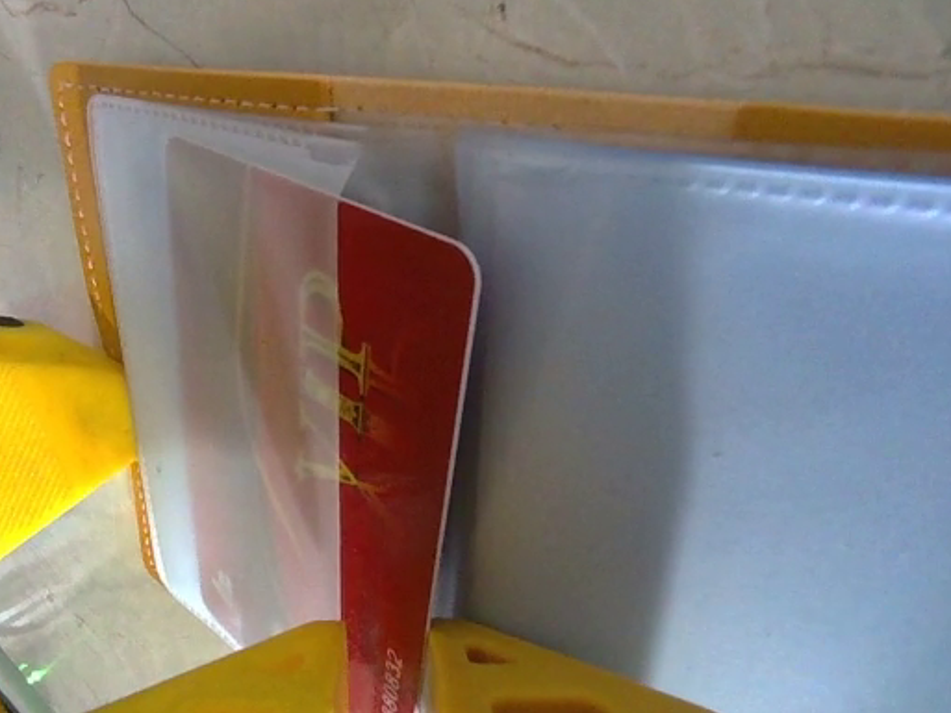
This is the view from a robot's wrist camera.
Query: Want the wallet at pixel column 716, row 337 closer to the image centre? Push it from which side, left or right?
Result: right
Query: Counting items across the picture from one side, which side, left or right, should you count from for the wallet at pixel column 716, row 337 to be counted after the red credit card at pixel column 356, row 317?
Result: left
